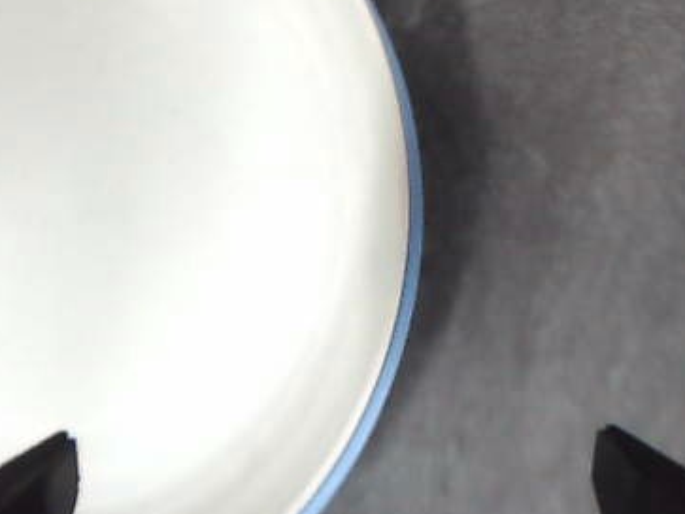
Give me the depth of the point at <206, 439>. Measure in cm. 21.5 cm
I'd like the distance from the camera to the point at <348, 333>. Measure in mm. 197 mm
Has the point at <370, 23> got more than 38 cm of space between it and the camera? No
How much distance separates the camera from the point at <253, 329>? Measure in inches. 8.4 in
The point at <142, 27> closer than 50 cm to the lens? Yes
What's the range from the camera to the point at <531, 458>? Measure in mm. 198 mm
